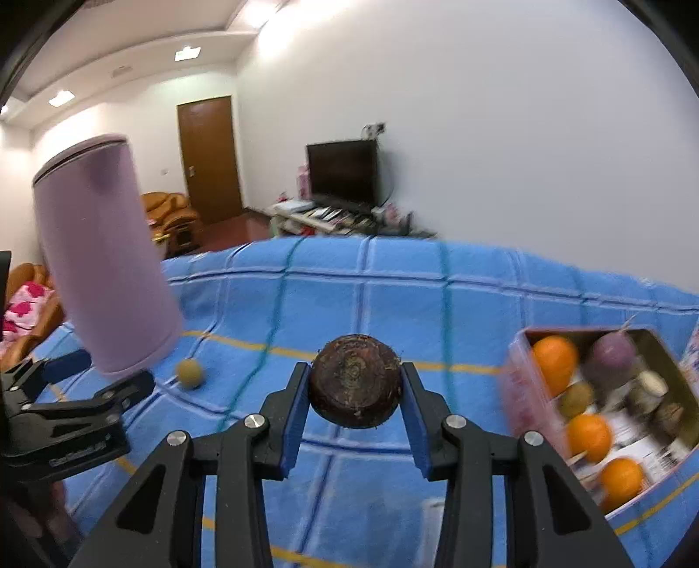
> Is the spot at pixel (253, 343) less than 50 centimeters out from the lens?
Yep.
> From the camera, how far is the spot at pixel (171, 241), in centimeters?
About 252.6 centimeters.
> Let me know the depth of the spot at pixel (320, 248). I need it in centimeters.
About 27.4 centimeters.
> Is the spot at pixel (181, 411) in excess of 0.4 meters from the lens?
Nope.
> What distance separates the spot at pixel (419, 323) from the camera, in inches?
About 9.0 inches.
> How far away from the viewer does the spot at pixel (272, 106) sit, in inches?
About 91.9 inches.
